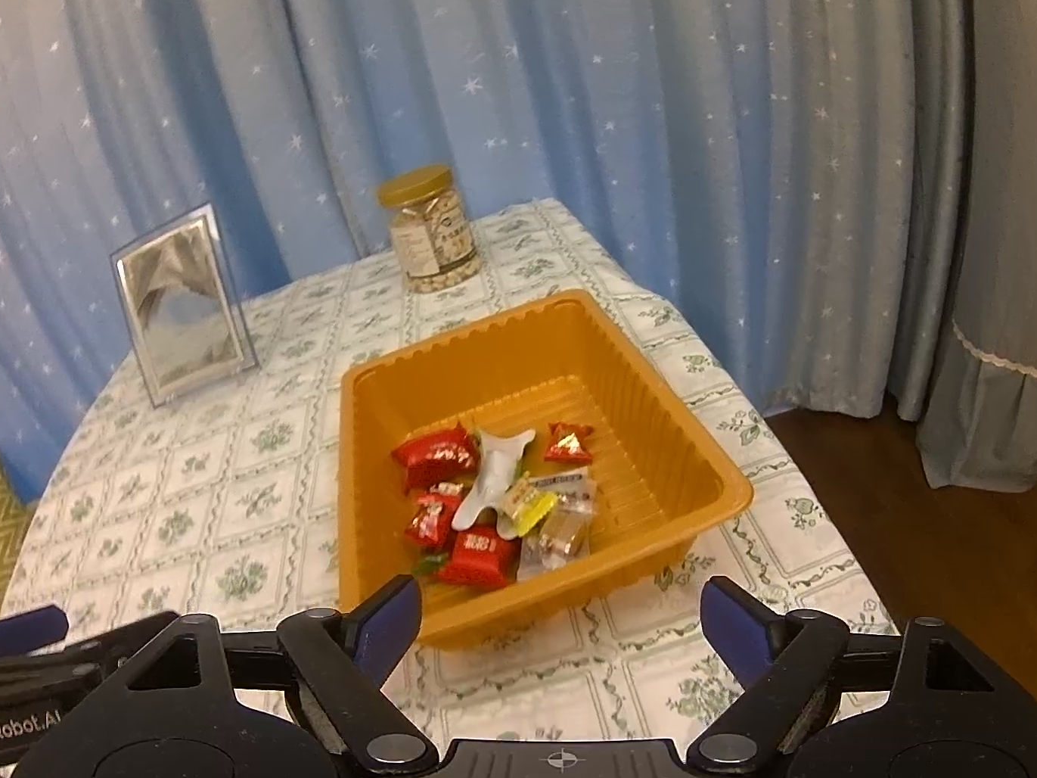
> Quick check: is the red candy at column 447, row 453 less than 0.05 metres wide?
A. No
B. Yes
B
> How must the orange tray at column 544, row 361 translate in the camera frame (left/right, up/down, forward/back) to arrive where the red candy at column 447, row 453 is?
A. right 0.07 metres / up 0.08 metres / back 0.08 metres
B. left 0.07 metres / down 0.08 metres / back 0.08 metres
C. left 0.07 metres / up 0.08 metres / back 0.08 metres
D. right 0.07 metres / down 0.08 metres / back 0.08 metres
B
